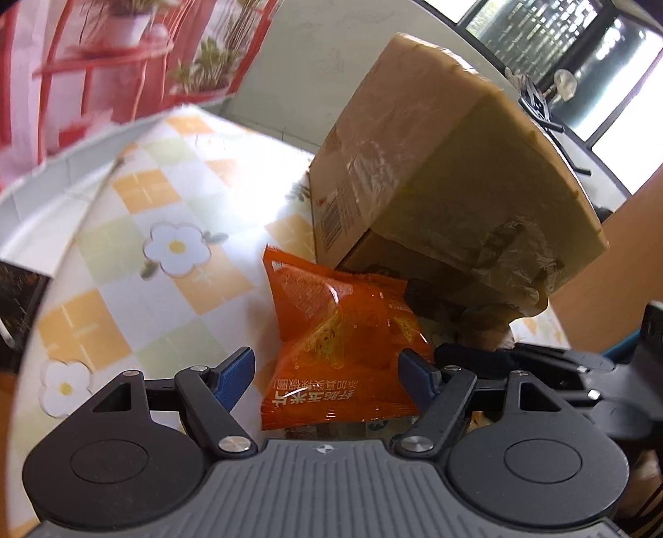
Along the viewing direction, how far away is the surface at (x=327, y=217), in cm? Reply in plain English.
Looking through the camera, the surface at (x=327, y=217) is about 30.0 cm away.
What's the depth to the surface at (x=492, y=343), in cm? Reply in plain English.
The surface at (x=492, y=343) has a depth from the camera of 29.8 cm.
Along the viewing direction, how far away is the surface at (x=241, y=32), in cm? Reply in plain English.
The camera is separated from the surface at (x=241, y=32) by 82.5 cm.
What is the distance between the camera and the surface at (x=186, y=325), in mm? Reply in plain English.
In this image, the depth of the surface at (x=186, y=325) is roughly 188 mm.
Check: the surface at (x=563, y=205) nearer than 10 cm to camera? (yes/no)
No.
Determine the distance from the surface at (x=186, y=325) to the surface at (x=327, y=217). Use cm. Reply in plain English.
A string stretched from the surface at (x=186, y=325) to the surface at (x=327, y=217) would measure 17.1 cm.
